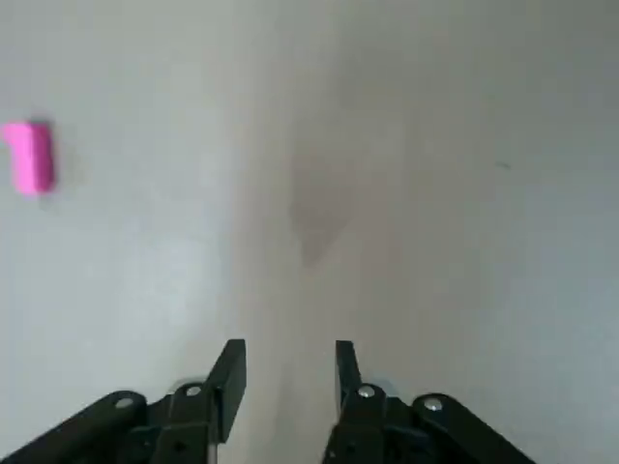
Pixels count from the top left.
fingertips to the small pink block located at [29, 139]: 176 mm
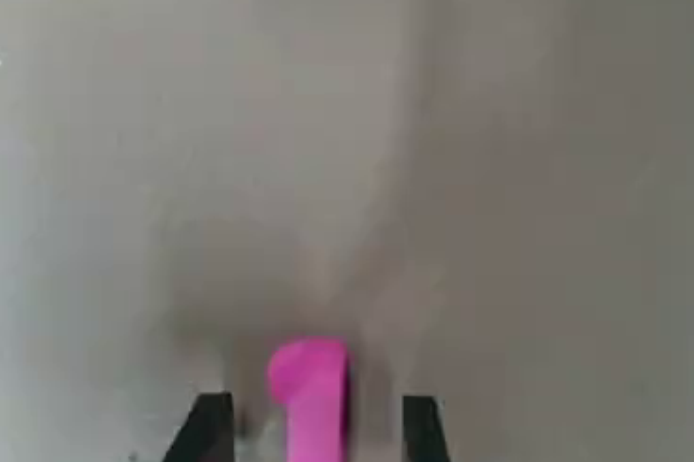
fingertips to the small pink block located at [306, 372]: 14 mm
